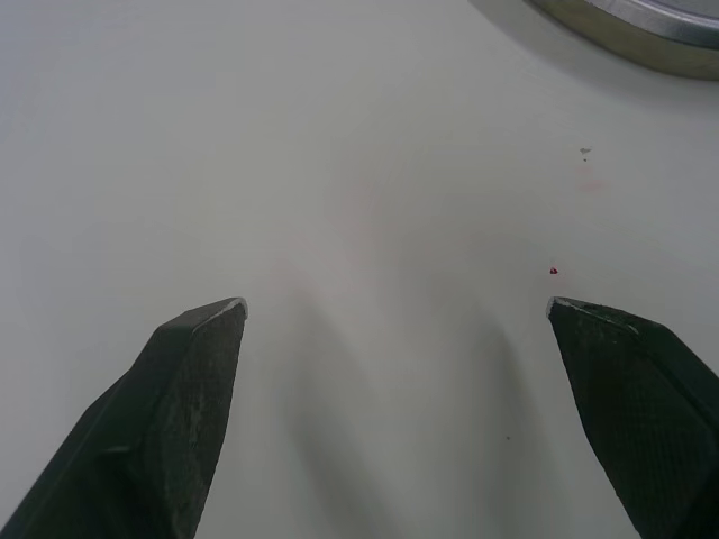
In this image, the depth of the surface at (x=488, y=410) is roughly five inches.
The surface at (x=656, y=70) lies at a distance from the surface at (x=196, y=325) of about six inches.
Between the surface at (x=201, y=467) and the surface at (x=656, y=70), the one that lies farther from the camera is the surface at (x=656, y=70).
